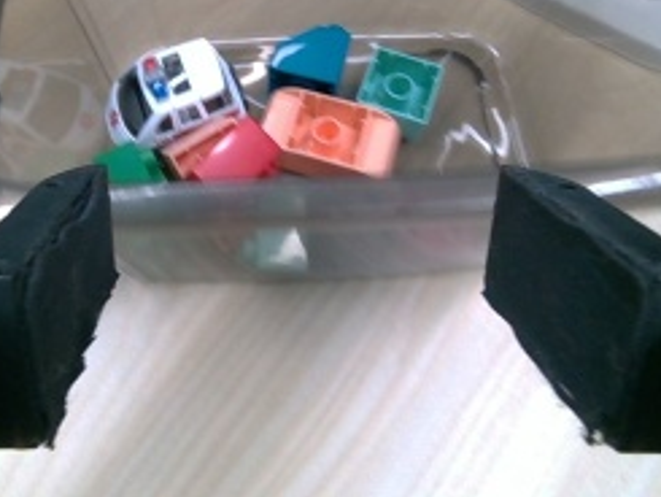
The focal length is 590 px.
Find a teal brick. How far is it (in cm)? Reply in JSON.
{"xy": [403, 85], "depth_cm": 27.0}
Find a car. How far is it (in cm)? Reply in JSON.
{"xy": [176, 93], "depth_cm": 25.2}
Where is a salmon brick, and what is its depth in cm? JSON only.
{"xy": [330, 133], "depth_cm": 26.2}
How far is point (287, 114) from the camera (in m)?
0.27
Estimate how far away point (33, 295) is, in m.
0.07
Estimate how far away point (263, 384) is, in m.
0.24
